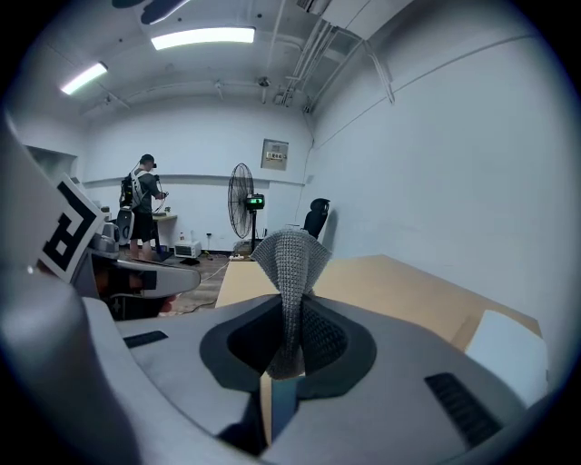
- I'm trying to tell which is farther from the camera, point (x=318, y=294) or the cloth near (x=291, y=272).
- Point (x=318, y=294)
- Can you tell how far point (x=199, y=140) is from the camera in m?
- 1.95 m
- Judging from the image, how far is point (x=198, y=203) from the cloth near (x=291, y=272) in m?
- 2.76 m
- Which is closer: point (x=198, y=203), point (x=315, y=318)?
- Point (x=315, y=318)
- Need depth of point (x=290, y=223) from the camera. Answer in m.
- 2.57 m
